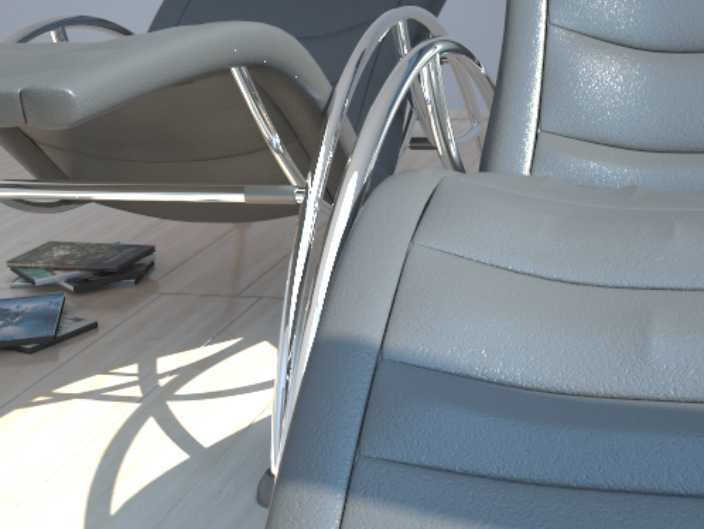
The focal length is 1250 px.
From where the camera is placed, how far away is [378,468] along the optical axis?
3.67 ft

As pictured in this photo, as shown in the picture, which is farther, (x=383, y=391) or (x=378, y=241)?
(x=378, y=241)

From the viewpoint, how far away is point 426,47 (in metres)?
1.83

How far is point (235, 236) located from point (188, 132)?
126cm

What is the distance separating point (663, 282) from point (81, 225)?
266cm

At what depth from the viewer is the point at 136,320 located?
2.82 meters

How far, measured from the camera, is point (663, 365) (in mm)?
1181

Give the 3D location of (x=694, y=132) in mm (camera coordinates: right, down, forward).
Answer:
(572, -220, 2063)

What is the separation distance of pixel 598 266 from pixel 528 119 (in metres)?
0.82

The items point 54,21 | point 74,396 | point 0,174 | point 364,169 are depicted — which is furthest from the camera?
point 0,174

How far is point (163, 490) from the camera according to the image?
6.54ft

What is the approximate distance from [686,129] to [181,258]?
5.24 feet

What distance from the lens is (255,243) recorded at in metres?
3.39

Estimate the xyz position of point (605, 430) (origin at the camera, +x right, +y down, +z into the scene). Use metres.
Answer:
(0.23, 0.15, 1.12)

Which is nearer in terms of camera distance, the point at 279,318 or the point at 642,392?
the point at 642,392

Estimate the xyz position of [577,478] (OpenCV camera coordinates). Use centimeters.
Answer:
(20, 19, 109)

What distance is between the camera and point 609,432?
1.11 meters

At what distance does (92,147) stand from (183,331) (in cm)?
54

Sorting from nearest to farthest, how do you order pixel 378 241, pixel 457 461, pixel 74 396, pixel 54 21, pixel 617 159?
pixel 457 461 < pixel 378 241 < pixel 617 159 < pixel 74 396 < pixel 54 21

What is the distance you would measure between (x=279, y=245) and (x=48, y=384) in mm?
1006

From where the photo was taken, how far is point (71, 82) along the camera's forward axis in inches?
58.0

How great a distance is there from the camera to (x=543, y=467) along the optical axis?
110cm
